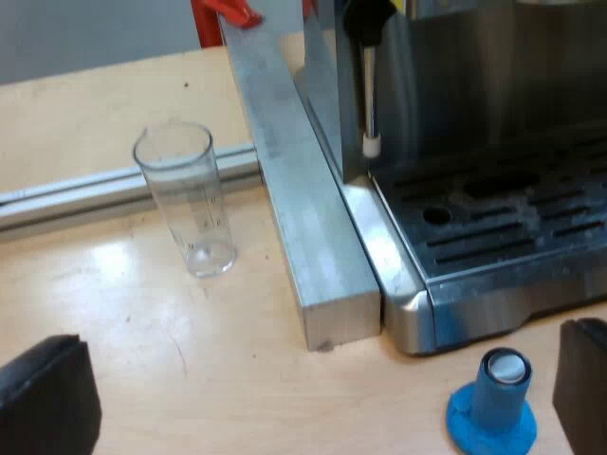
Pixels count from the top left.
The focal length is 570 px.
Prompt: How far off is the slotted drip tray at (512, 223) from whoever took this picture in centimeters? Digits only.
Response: 38.3

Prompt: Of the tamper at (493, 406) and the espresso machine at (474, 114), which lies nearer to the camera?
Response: tamper

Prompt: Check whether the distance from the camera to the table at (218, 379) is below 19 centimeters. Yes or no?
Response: no

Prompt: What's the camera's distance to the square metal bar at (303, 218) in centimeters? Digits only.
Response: 41.2

